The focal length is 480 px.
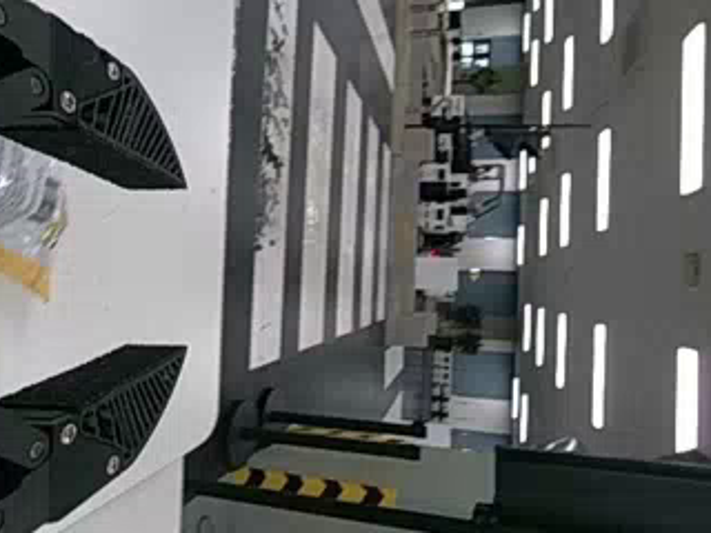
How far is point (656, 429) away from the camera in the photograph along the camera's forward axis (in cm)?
417.4

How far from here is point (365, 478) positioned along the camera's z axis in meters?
2.42

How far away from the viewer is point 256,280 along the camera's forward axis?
8.300 ft

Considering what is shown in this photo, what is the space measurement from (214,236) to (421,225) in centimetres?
888.3

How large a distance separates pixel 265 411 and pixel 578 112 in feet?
23.33

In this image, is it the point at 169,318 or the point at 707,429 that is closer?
the point at 169,318

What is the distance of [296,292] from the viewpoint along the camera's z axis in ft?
10.27

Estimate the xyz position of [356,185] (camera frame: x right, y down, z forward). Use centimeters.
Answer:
(0.5, -78.4, 466.7)

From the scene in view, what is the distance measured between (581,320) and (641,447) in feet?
8.98

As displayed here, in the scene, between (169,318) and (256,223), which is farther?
(256,223)

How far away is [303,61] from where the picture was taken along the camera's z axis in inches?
121.78

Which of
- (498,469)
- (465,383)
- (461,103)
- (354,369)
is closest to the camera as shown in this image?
(498,469)

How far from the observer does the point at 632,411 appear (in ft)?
15.61

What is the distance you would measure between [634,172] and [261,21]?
4.21 m

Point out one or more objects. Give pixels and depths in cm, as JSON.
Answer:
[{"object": "yellow bag", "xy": [1, 218], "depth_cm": 28.3}]

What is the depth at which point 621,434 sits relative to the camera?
5069 millimetres

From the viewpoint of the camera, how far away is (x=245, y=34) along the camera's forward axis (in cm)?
229.2

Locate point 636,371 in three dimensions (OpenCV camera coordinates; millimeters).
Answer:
(2706, 1019, 4716)
